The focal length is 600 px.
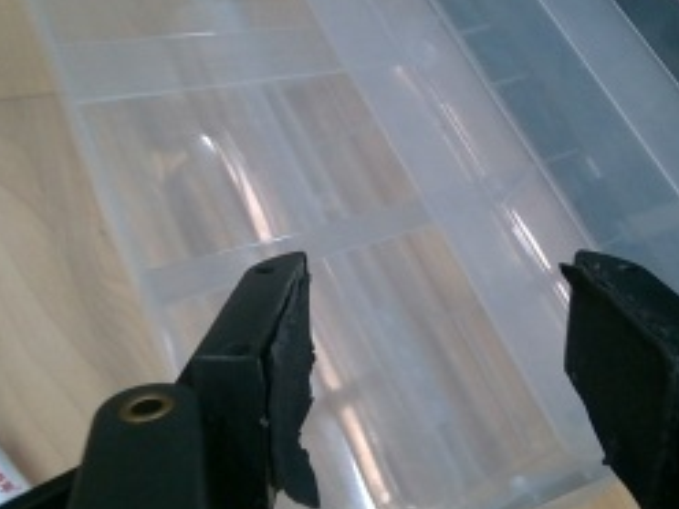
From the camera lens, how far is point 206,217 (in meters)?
0.341

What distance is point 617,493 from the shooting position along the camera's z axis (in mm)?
342

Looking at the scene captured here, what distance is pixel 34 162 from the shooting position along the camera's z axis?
0.330 meters

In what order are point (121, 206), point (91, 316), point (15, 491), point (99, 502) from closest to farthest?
1. point (99, 502)
2. point (15, 491)
3. point (91, 316)
4. point (121, 206)

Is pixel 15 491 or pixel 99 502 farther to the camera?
pixel 15 491

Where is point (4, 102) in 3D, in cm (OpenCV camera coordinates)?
(-18.2, -8.3, 34.0)

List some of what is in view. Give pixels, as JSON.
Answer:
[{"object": "lid", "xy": [428, 157]}]

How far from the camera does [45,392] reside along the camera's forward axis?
0.922 ft

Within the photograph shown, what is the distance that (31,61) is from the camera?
1.172 ft

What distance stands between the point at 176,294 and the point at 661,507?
0.909ft

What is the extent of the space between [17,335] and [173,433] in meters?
0.263

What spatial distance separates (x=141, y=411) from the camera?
0.224 ft

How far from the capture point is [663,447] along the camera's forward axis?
0.225ft

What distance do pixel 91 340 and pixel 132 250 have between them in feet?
0.171

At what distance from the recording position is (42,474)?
0.266 m

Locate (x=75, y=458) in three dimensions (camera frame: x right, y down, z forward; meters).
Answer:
(-0.116, 0.090, 0.272)

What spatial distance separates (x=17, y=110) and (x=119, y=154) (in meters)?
0.057

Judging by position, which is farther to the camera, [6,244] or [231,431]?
[6,244]
